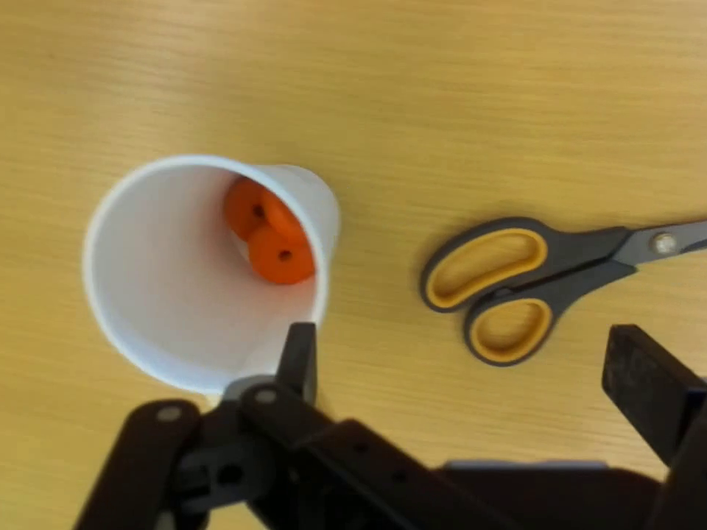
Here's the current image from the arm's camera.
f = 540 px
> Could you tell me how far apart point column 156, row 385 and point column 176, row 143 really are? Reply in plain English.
About 150 millimetres.
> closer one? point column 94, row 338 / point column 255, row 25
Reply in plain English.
Point column 255, row 25 is closer to the camera.
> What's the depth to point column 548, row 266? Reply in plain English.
The camera is 269 millimetres from point column 548, row 266.
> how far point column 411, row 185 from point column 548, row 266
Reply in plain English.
That's roughly 80 millimetres.
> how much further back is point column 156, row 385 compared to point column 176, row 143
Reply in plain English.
Roughly 48 millimetres farther from the camera.
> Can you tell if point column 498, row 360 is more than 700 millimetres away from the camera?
No
